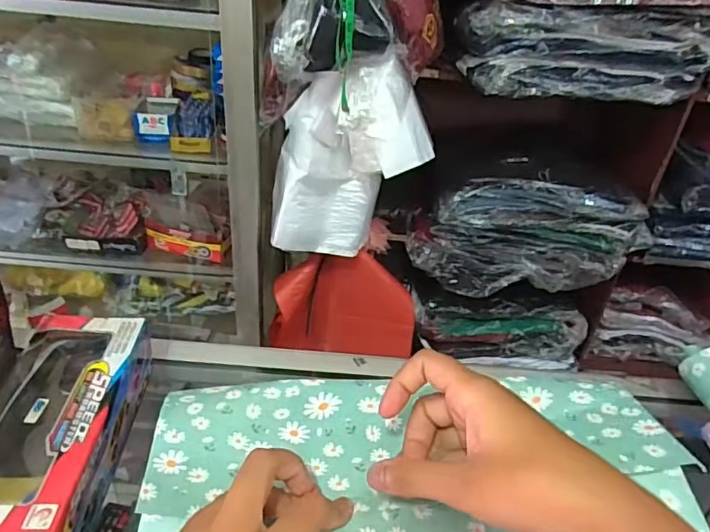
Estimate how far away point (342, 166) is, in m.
0.81
